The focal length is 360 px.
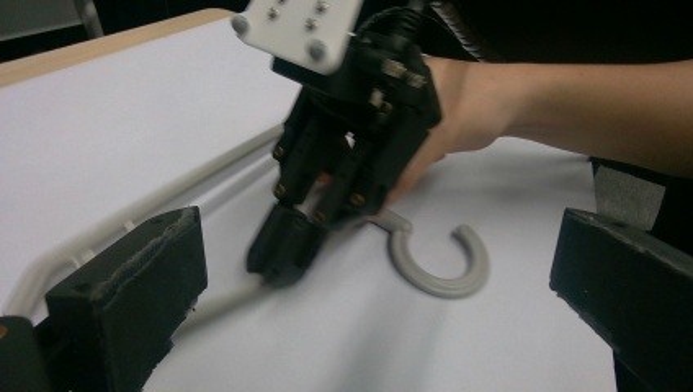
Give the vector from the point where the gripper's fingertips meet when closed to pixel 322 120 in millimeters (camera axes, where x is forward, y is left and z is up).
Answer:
(83, 23, 50)

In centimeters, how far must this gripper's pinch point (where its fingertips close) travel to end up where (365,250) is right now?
12.3

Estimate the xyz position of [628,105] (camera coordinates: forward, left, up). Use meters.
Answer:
(0.237, -0.190, 0.062)

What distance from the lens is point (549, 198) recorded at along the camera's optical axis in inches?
11.78

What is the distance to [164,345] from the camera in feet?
0.229

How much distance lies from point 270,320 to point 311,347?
26mm

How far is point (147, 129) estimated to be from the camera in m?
0.298

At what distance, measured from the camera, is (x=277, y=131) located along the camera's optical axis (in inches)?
12.59

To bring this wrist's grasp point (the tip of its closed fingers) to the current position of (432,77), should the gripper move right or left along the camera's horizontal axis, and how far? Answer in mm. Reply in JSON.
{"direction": "right", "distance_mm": 31}

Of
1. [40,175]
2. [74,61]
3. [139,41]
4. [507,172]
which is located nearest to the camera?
[40,175]

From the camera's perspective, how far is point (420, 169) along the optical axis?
216 millimetres

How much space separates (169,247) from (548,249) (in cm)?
26.1

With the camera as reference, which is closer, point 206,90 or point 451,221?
point 451,221

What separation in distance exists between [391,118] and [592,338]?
0.176 meters

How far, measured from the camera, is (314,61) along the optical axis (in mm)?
142

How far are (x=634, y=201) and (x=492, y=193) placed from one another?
146.4 cm

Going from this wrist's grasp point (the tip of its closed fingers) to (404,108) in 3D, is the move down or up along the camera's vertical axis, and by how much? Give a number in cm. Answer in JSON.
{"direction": "up", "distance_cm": 4.9}

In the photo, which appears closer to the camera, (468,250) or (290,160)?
(290,160)

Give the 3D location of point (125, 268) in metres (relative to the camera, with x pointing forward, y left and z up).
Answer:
(0.059, 0.037, -0.012)

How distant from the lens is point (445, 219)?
26.5 cm

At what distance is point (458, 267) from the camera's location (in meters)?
0.233

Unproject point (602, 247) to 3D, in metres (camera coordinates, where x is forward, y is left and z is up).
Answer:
(0.075, -0.055, -0.011)

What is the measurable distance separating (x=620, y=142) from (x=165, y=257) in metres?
0.301

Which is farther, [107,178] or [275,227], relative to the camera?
[107,178]

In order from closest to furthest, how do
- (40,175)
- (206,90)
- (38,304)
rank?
1. (38,304)
2. (40,175)
3. (206,90)

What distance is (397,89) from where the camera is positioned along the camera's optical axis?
0.537 ft

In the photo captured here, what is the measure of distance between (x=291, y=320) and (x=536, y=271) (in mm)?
165
